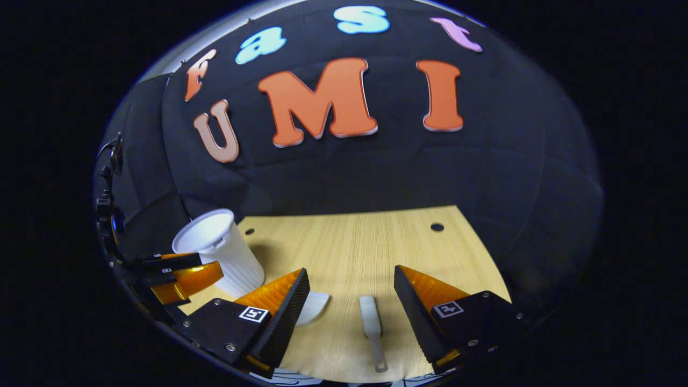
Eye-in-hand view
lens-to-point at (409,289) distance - 0.094 m
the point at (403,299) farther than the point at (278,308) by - 0.025 m
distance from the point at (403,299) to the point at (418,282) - 0.019 m
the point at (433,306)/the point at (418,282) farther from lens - the point at (418,282)
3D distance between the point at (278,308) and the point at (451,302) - 0.091 m
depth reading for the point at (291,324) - 0.081 m
